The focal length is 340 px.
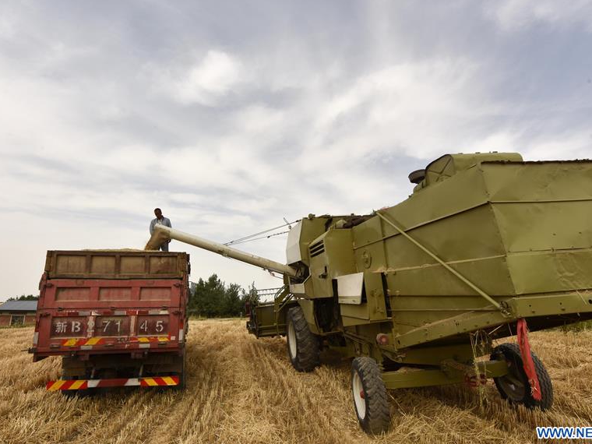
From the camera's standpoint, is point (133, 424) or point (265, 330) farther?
point (265, 330)

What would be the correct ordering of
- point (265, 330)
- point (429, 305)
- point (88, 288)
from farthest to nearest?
1. point (265, 330)
2. point (88, 288)
3. point (429, 305)

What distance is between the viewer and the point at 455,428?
11.4 ft

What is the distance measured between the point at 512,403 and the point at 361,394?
1.88 m

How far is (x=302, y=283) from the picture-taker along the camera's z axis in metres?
7.06

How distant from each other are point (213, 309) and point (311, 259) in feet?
125

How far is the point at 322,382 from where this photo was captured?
5.80m

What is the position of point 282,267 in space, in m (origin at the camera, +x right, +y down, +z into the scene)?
(-0.31, 1.07, 8.07)

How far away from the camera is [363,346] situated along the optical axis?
5.10 metres

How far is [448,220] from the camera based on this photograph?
3339 mm

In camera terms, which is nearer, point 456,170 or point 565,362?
point 456,170

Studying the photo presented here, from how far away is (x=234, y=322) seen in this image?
733 inches

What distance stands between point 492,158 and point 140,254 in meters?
5.04

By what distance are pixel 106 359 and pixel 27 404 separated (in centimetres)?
98

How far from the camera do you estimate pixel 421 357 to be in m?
4.02

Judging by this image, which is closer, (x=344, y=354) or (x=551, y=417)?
(x=551, y=417)

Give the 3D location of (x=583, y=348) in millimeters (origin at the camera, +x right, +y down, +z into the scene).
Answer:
(5809, 2563, 6779)

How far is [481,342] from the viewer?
10.1 ft

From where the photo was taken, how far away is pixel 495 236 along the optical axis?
2857 millimetres

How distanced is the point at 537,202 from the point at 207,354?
7863 mm

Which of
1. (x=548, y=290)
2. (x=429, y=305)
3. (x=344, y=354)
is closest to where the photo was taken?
(x=548, y=290)

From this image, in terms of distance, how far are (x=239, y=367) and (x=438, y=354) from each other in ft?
14.2

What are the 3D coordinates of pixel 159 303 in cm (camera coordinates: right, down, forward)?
(-204, 122, 527)
